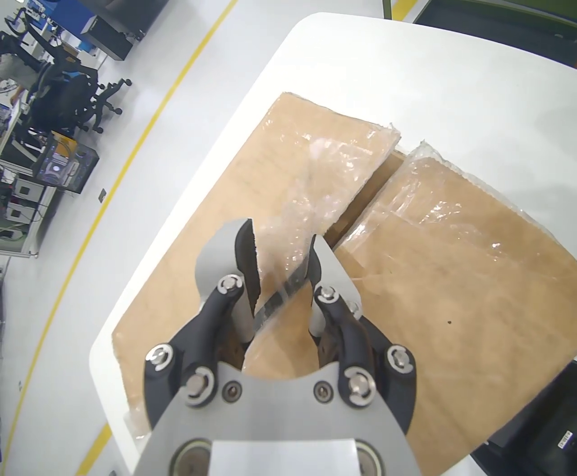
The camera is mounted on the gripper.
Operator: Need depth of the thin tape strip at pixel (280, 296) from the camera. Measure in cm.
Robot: 13.6 cm
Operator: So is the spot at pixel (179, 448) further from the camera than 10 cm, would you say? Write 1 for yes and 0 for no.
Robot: 0
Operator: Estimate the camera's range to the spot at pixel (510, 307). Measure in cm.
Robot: 9.4 cm
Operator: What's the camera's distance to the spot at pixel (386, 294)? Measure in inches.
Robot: 4.6 in
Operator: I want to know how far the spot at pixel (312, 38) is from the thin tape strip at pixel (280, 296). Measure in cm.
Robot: 49.2 cm
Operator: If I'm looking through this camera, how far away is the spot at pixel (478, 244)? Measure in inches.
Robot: 4.0 in
